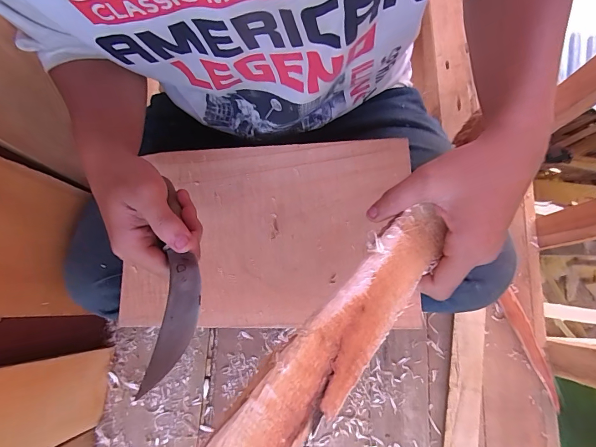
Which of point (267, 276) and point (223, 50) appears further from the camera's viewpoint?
point (267, 276)

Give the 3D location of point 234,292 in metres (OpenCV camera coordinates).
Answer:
(-0.069, 0.076, 0.398)

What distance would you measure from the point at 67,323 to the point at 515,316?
69.2 centimetres

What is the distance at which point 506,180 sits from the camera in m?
0.261

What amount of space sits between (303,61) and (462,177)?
0.183m

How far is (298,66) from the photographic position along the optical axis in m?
0.349

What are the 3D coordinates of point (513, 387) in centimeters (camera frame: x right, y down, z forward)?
(34.1, 26.0, 57.8)

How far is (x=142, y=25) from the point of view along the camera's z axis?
300mm

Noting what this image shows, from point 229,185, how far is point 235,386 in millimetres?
354

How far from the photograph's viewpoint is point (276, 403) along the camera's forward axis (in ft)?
0.697

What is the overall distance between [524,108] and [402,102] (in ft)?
0.850

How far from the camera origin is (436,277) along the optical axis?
0.269 m

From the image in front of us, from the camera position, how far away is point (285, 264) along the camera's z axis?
0.396 meters

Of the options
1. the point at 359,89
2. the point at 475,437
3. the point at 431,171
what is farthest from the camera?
the point at 475,437

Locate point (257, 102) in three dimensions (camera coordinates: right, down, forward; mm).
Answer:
(-47, -139, 418)

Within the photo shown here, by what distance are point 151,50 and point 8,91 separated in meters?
0.184

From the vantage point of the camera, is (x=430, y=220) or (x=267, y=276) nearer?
(x=430, y=220)

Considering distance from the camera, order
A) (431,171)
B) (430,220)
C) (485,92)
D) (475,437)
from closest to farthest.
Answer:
(431,171) < (430,220) < (485,92) < (475,437)

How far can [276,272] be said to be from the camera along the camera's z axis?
0.395 m

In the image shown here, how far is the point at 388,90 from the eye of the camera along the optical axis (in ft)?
1.691

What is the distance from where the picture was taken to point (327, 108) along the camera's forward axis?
17.54 inches

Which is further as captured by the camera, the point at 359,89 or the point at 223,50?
the point at 359,89

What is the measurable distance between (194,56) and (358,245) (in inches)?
9.87
